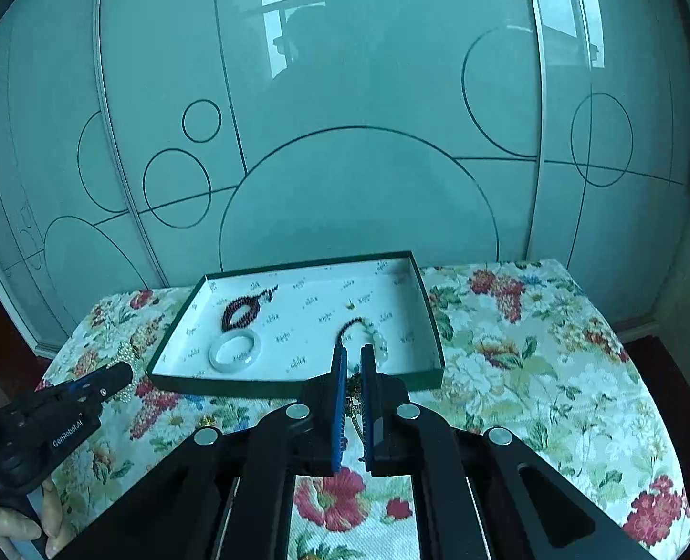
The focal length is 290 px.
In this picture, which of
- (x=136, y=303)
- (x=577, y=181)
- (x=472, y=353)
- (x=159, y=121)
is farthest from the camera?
(x=136, y=303)

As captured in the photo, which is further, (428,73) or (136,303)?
(136,303)

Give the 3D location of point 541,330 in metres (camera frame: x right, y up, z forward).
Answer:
(0.240, -0.062, 0.298)

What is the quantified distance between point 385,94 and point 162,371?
1.528ft

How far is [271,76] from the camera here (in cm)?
33.1

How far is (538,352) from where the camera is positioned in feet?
0.898

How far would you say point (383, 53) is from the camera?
1.004 feet

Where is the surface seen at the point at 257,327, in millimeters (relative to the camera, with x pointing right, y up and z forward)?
(-116, -63, 376)

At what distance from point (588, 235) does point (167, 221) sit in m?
0.848

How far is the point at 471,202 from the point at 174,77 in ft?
1.694

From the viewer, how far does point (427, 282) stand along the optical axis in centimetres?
41.1

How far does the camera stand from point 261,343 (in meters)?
0.352

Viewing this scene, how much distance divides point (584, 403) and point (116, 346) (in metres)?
0.649

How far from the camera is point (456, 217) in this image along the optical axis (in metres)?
0.439

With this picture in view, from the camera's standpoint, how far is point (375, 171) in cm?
40.7

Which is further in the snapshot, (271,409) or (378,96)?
(378,96)

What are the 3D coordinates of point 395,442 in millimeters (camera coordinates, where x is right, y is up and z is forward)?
(14, -44, 71)

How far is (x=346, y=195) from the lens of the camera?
1.415ft

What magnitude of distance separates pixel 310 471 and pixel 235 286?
0.422 metres

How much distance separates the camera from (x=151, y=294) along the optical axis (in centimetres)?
49.3

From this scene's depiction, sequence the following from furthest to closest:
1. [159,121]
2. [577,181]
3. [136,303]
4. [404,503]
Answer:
1. [136,303]
2. [577,181]
3. [159,121]
4. [404,503]

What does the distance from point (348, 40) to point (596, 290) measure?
763 mm

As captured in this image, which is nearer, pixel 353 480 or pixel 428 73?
pixel 353 480
